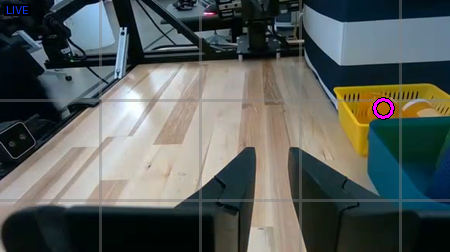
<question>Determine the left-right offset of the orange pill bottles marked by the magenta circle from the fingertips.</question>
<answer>right by 19.3 cm</answer>
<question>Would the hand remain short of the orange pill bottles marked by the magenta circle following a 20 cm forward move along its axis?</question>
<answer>yes</answer>
